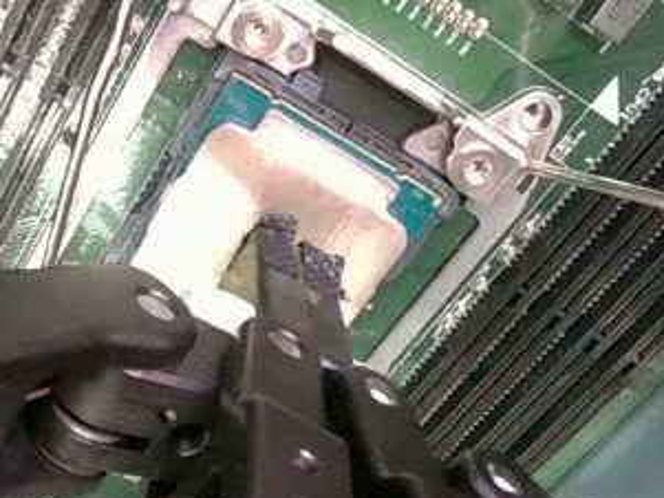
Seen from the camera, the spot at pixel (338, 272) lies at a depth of 16.1 cm.
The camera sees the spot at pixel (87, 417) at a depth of 10.3 cm.
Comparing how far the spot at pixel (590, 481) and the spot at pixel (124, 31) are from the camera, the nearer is the spot at pixel (124, 31).
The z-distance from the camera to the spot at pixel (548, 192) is 17.4 cm.
